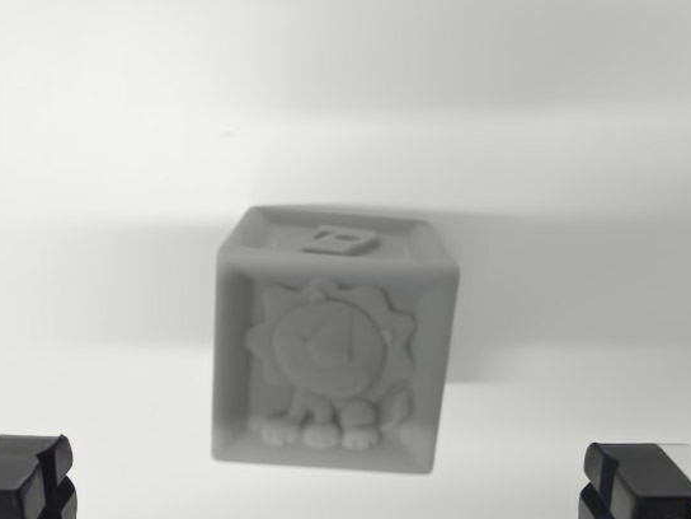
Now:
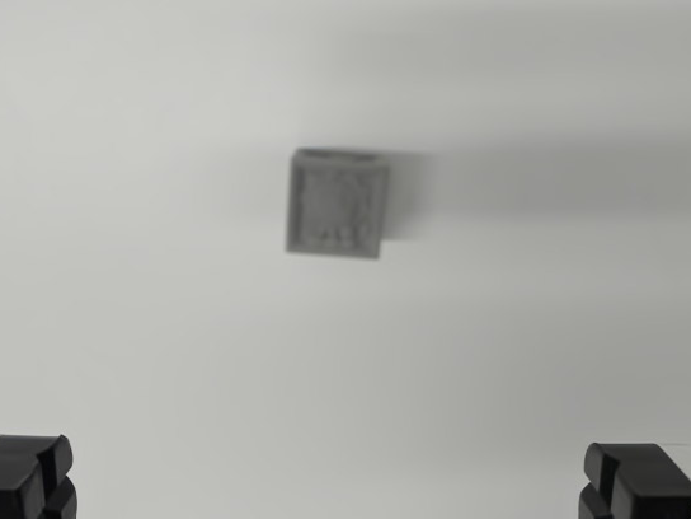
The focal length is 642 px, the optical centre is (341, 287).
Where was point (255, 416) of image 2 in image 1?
out of view
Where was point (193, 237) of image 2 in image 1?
[47, 380]
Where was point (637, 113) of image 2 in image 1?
out of view
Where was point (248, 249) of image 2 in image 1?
[158, 403]
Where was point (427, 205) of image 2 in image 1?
[519, 318]
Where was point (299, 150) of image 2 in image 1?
[255, 211]
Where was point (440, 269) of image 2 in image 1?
[541, 438]
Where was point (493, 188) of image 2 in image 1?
[658, 285]
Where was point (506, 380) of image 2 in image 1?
out of view
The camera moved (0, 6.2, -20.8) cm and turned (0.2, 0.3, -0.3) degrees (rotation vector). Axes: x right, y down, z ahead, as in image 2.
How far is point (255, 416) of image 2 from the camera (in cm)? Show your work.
Same point in image 1: out of view, so can't triangulate
Estimated depth ≈ 45.2 cm
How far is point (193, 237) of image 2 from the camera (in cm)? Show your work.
Same point in image 1: (47, 380)
Lens distortion: small
Without the rotation = (47, 380) rotated by (-0.2, -0.3, 0.3) degrees = (42, 381)
Shift in x = 42 - 193 = -151 px
Pixels from centre = 42 - 341 = -299 px
Depth = (focal length * move right - pixels from centre * move ahead) / shift = (642 * 0 - (-299) * (-20.8)) / (-151) = (0 - 6219.2) / (-151) = -6219.2 / (-151) = 41.2 cm
